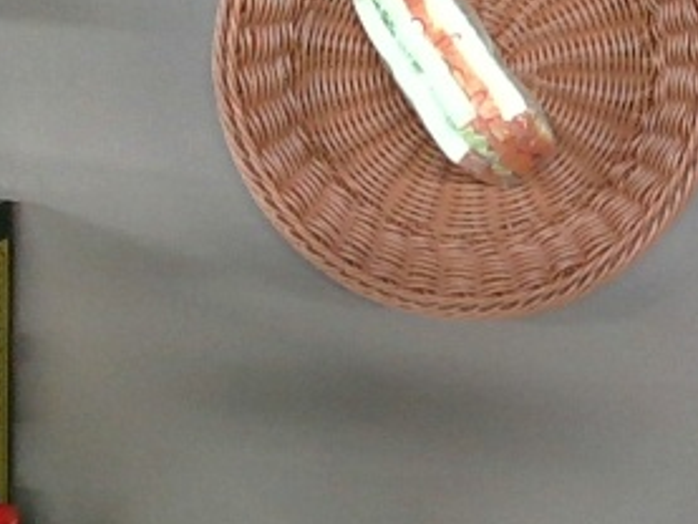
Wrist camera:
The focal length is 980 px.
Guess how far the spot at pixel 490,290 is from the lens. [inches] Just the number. 23.3
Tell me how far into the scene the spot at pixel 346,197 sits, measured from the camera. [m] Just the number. 0.619
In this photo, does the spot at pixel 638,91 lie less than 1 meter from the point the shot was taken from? yep
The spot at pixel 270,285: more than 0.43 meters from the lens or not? yep
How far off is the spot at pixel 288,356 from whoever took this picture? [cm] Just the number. 66.9
